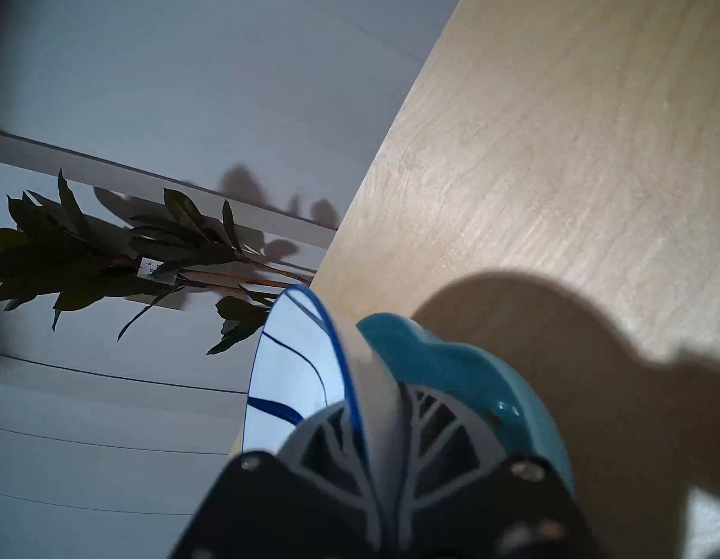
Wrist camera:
Prompt: camera to pixel column 100, row 466 distance pls
[m]
Response: about 2.17 meters

Prompt: camera to pixel column 184, row 445 distance pls
[m]
Response: about 2.38 meters

Prompt: camera to pixel column 227, row 184 distance pls
[m]
Response: about 1.55 meters

Prompt: camera to pixel column 276, row 423 distance pls
[m]
Response: about 0.18 meters

Prompt: camera to pixel column 274, row 69 distance pls
[m]
Response: about 1.30 meters

Prompt: camera to pixel column 413, row 11 distance pls
[m]
Response: about 1.11 meters

Prompt: What's the camera's distance to pixel column 349, row 107 (m)?
Response: about 1.43 meters

